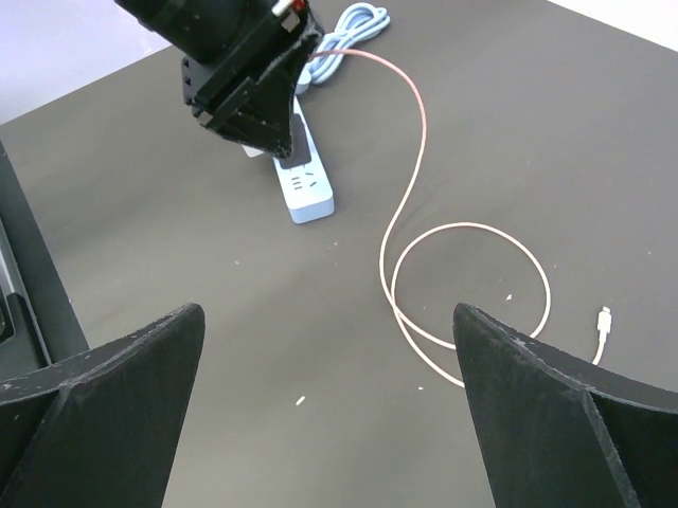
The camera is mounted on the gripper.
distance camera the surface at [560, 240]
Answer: 36.3 cm
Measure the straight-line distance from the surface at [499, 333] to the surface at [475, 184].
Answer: 32.1 cm
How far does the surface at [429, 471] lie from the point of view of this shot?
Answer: 27.6 cm
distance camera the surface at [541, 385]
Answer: 8.7 cm
